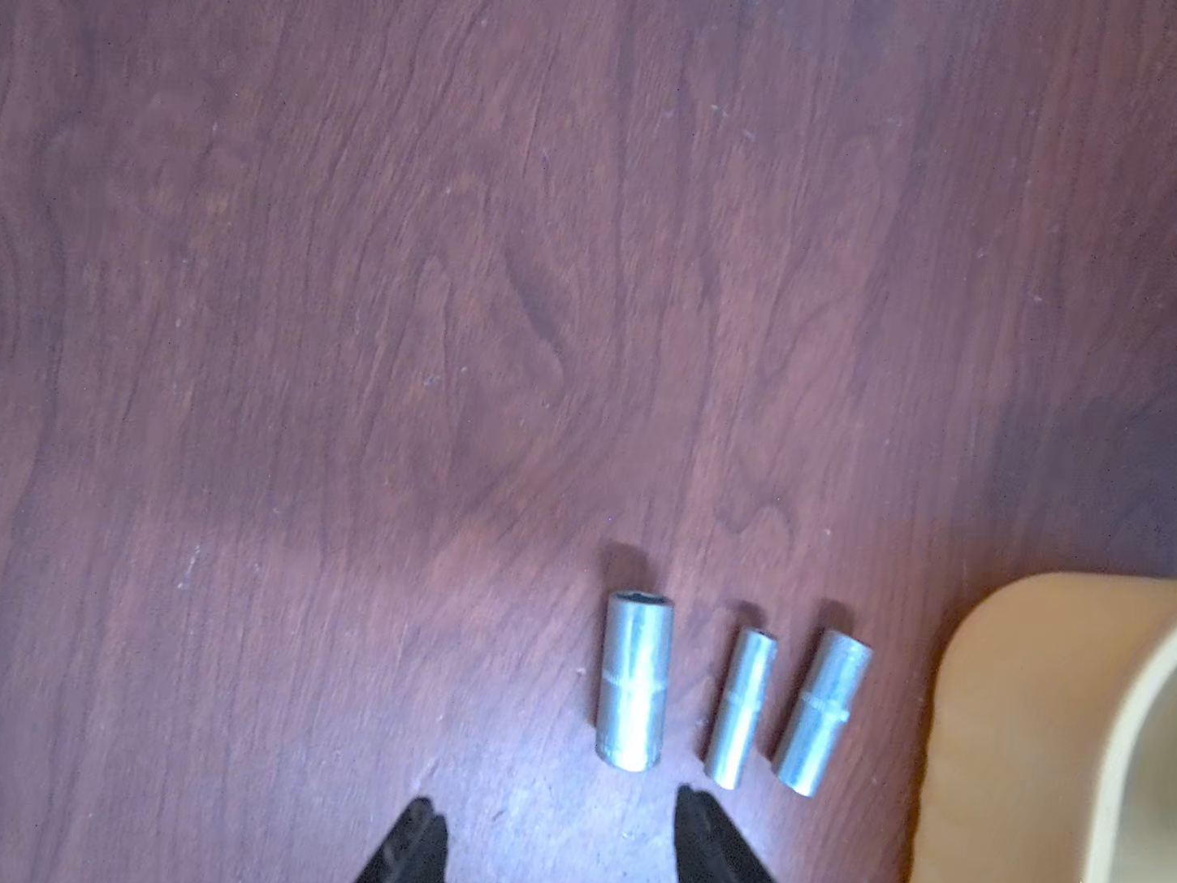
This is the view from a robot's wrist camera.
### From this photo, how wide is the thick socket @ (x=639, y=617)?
0.8 inches

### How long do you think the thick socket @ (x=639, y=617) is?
1.9 inches

